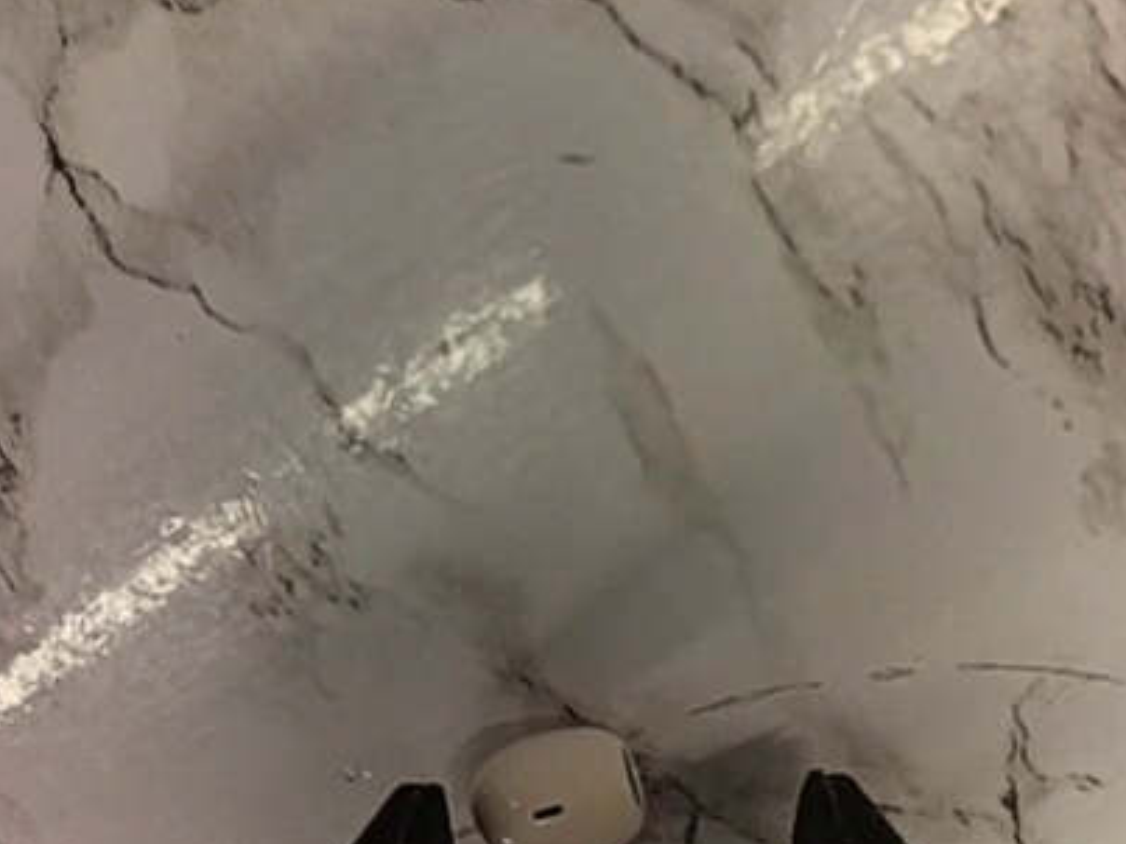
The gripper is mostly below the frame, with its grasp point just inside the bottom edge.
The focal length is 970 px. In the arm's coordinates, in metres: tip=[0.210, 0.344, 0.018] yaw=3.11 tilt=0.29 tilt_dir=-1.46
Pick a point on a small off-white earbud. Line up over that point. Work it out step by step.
Small off-white earbud: pixel (557, 800)
Going straight down, the gripper lands at: (628, 821)
Error right in the picture ≈ -0.007 m
Error up in the picture ≈ 0.004 m
Picture right, in the arm's axes = (cos(yaw), sin(yaw)) = (cos(3.11), sin(3.11)) = (-1.000, 0.032)
Picture up, in the arm's axes = (-sin(yaw), cos(yaw)) = (-0.032, -1.000)
Move = error right × picture right + error up × picture up = -0.007 × (-1.000, 0.032) + 0.004 × (-0.032, -1.000) = (0.007, -0.004) m
Goal = tip + move = (0.210, 0.344) + (0.007, -0.004) = (0.217, 0.340) m
Length of the move = √(0.007² + (-0.004)²) = 0.008 m
Already lined up (within 0.02 m)? 0.008 < 0.02, so yes
